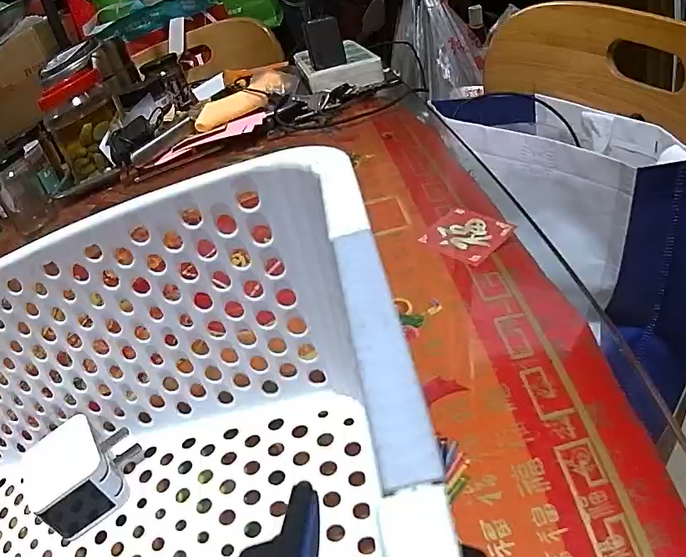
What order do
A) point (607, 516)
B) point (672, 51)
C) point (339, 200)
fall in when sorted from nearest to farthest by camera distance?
point (339, 200) → point (607, 516) → point (672, 51)

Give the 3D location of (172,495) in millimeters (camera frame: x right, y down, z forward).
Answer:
(-79, 96, 210)

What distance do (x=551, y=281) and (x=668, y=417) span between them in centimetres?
11.0

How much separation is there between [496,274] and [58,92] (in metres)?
0.565

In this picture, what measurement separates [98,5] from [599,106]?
1.043 meters

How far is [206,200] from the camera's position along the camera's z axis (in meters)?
0.189

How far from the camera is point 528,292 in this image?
0.282m

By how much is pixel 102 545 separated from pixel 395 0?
858 millimetres

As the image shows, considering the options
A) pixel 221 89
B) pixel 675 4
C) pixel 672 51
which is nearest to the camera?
pixel 672 51

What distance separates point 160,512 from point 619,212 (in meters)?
0.421

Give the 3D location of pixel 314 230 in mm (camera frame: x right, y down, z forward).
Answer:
(-10, -17, 186)

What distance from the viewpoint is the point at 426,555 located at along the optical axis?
64 mm

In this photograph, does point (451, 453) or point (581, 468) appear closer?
point (581, 468)

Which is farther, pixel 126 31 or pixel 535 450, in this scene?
pixel 126 31

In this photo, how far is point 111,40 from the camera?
0.624 m

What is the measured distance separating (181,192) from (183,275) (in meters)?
0.037

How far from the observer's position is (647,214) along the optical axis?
398 millimetres

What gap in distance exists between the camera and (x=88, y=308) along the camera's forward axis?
21.0 centimetres

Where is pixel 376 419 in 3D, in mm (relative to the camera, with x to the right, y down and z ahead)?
(5, 23, 82)

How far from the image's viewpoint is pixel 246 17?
977 mm

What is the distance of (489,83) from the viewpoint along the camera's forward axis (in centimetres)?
61.4

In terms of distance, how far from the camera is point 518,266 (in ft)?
0.988

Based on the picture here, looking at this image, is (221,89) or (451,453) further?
(221,89)
